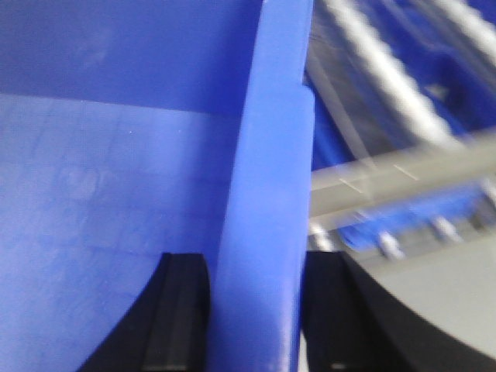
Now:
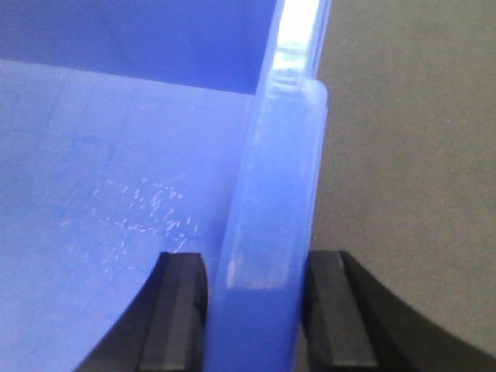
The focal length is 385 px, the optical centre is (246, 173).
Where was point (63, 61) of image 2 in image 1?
[50, 86]
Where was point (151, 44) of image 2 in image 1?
[142, 71]
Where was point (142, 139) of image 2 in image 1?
[132, 163]
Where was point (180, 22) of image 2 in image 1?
[172, 51]
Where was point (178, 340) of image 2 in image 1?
on the gripper
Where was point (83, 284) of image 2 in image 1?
[75, 312]
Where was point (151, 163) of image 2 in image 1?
[142, 188]
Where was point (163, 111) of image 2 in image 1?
[153, 135]
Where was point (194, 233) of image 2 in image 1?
hidden
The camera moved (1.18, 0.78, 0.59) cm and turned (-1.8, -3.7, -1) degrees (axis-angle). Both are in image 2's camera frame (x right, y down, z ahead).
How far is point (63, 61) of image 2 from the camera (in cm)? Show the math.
Match in image 1: (50, 86)
Lens distortion: small
Corrected for the turn = (50, 86) rotated by (1.8, 3.7, 1) degrees = (81, 73)
Disparity in x = 81 - 63 = 18 px
Pixels from centre = 81 - 246 = -165 px
Depth = (focal length × move right - pixels from centre × move ahead) / disparity = (385 × 1.18 - (-165) × 0.59) / 18 = (454.3 - (-97.35)) / 18 = 551.65 / 18 = 30.6 cm
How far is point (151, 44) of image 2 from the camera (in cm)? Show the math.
Match in image 1: (142, 71)
Lens distortion: small
Corrected for the turn = (142, 71) rotated by (1.8, 3.7, 1) degrees = (169, 58)
Disparity in x = 169 - 151 = 18 px
Pixels from centre = 169 - 246 = -77 px
Depth = (focal length × move right - pixels from centre × move ahead) / disparity = (385 × 1.18 - (-77) × 0.59) / 18 = (454.3 - (-45.43)) / 18 = 499.73 / 18 = 27.8 cm
